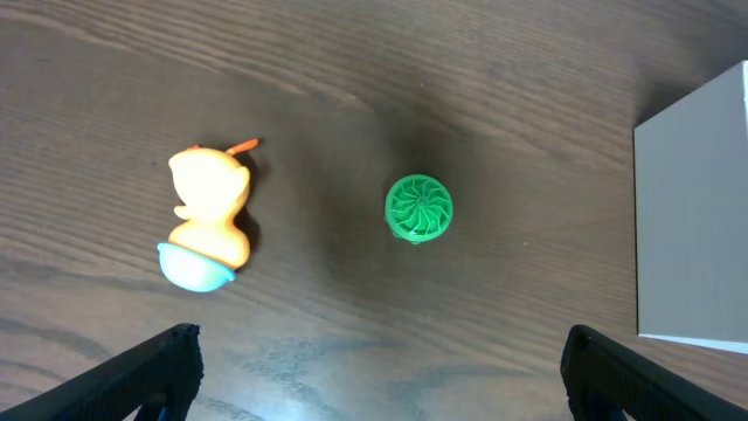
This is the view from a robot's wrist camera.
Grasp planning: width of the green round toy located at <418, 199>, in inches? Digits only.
2.0

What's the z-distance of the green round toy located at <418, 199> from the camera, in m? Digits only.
0.286

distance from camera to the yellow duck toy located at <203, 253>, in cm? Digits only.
25.0

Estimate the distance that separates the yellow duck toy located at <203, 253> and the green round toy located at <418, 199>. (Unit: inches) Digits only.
6.1

